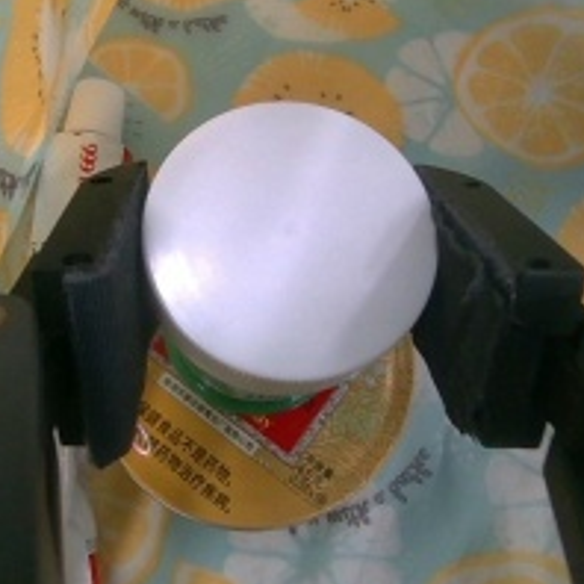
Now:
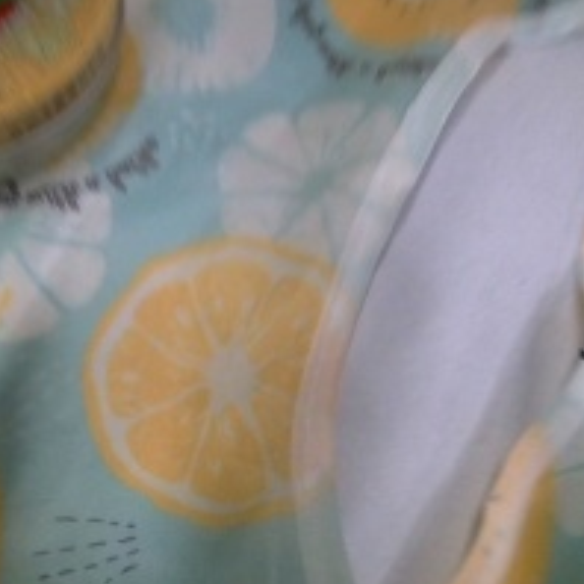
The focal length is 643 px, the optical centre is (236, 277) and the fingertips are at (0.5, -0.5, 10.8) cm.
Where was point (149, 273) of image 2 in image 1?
out of view
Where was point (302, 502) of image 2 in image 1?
out of view
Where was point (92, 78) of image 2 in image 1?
[391, 429]
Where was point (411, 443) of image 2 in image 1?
out of view
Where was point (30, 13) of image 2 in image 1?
[351, 392]
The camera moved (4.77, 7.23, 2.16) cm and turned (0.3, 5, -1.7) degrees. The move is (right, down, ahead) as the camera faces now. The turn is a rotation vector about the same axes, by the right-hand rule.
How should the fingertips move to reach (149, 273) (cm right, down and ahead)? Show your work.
Match in image 1: out of view, so can't triangulate
Depth ≈ 12.5 cm
Right of the camera = (x − centre x) × depth ÷ focal length = (149 − 236) × 12.5 ÷ 643 = -1.7 cm
Down from the camera = (y − centre y) × depth ÷ focal length = (273 − 277) × 12.5 ÷ 643 = -0.1 cm
From the fingertips = (right, down, depth) − fingertips = (-1.7, -0.1, 12.5) − (0.5, -0.5, 10.8) = (-2.2, 0.4, 1.7) cm
Is that point where the fingertips would close? no
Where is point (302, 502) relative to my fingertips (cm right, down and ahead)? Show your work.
Match in image 1: out of view, so can't triangulate
Depth ≈ 11.6 cm
Right of the camera = (x − centre x) × depth ÷ focal length = (302 − 236) × 11.6 ÷ 643 = 1.2 cm
Down from the camera = (y − centre y) × depth ÷ focal length = (502 − 277) × 11.6 ÷ 643 = 4.1 cm
From the fingertips = (right, down, depth) − fingertips = (1.2, 4.1, 11.6) − (0.5, -0.5, 10.8) = (0.7, 4.6, 0.8) cm
Is that point where the fingertips would close? no
